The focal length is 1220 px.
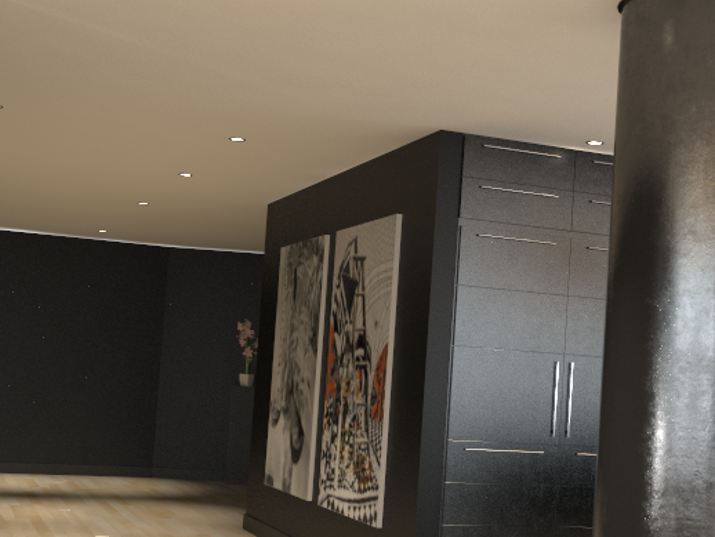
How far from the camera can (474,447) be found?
6792 mm

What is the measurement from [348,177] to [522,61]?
3.13 meters

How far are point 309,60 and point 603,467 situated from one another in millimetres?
2400

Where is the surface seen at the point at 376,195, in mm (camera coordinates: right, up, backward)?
(121, 464, -7801)

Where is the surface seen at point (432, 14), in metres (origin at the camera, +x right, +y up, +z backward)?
(0.29, 0.99, -4.78)

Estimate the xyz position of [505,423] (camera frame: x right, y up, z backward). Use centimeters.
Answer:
(84, -88, -687)

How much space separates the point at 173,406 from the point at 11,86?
826 cm

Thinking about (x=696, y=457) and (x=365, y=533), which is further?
(x=365, y=533)

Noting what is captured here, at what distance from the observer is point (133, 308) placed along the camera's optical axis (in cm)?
1443

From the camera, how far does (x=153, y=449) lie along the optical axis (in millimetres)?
14398

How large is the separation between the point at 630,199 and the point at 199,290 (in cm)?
1072

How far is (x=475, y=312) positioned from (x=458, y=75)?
1.66 meters

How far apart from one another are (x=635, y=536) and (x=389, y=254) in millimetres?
3525

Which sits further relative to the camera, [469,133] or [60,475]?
[60,475]

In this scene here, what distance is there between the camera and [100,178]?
31.7 feet

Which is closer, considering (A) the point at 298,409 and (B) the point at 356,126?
(B) the point at 356,126

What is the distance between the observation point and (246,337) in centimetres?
1440

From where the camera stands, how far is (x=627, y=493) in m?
4.10

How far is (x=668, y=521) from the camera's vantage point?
3.99 m

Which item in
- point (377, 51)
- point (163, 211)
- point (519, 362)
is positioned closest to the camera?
point (377, 51)

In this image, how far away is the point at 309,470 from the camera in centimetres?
849

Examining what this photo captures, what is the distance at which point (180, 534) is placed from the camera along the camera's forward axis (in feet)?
31.3

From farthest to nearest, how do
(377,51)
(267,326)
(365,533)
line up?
(267,326), (365,533), (377,51)
